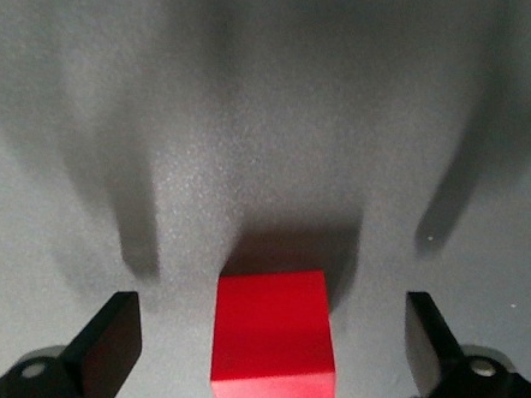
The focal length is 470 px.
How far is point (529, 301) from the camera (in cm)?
17.4
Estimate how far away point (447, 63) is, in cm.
11.8
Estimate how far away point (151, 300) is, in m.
0.16
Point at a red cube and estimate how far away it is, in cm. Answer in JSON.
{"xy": [273, 361], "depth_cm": 13.4}
